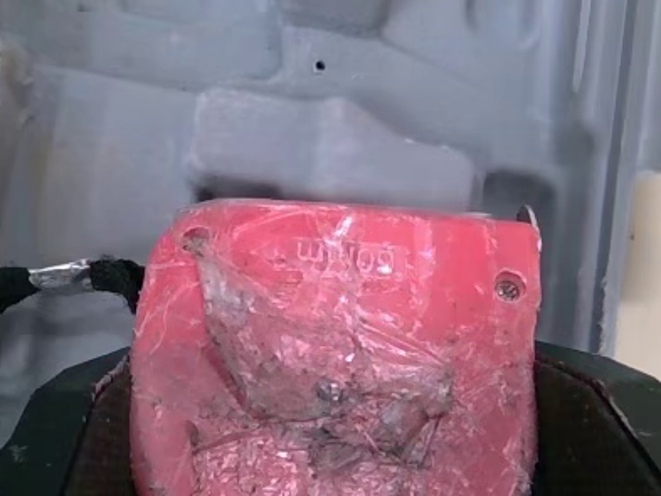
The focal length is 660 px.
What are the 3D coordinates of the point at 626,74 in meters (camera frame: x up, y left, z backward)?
(0.028, -0.048, -0.114)

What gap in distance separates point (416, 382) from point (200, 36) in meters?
0.070

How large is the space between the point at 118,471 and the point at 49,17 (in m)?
0.077

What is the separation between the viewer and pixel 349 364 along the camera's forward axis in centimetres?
8.3

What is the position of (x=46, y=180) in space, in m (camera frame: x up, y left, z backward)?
(0.011, 0.046, -0.103)

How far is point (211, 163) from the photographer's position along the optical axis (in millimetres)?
106

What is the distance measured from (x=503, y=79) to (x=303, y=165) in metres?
0.041

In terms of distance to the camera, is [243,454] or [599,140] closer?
[243,454]

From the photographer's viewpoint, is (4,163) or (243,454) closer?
(243,454)

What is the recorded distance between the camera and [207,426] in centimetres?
7.9

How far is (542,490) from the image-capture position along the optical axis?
0.091m

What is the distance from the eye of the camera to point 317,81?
114 millimetres

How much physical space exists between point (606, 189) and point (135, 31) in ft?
0.272

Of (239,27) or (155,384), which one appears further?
(239,27)

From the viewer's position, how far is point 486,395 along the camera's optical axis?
0.085 metres

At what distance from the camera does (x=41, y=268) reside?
100 mm

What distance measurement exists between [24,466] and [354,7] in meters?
0.090

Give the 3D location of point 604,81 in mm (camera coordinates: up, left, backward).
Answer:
(27, -46, -116)

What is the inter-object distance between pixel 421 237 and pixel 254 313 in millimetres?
25

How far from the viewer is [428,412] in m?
0.083

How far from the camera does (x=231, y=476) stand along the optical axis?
7.7 centimetres
